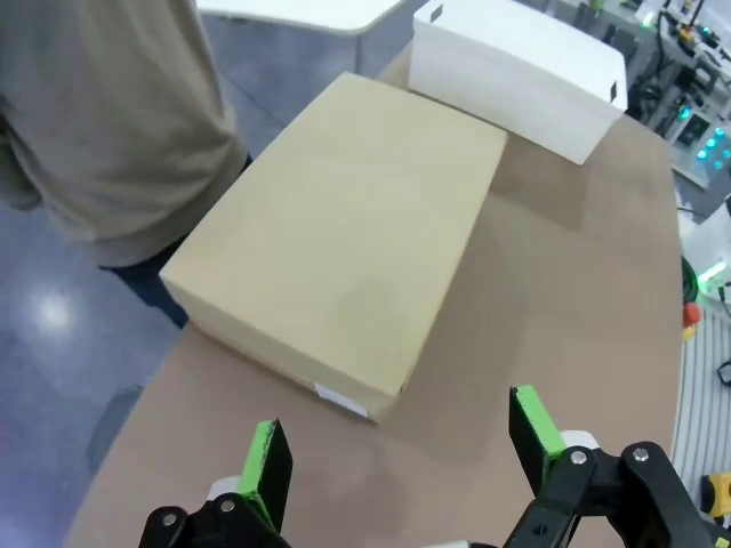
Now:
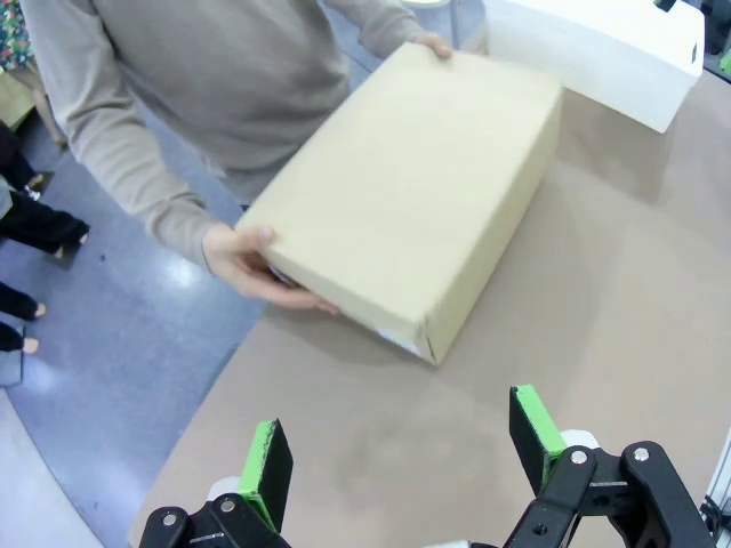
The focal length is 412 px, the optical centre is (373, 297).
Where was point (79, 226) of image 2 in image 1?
out of view
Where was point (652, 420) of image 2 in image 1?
[601, 438]
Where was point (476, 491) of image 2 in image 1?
[438, 534]
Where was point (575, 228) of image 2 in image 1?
[504, 255]
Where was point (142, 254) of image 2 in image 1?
[17, 288]
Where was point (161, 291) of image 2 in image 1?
[37, 330]
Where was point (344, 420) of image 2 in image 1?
hidden
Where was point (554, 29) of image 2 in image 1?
[484, 59]
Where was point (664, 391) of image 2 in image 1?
[607, 408]
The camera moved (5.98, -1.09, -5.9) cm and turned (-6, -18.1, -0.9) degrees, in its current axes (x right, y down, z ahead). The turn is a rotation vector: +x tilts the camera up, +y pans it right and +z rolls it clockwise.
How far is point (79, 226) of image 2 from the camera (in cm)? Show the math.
In image 1: out of view, so can't triangulate
Depth by eye ≈ 178.7 cm
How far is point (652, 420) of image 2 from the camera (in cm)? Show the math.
In image 1: (601, 438)
Lens distortion: too large to triangulate
Depth by eye ≈ 38.2 cm
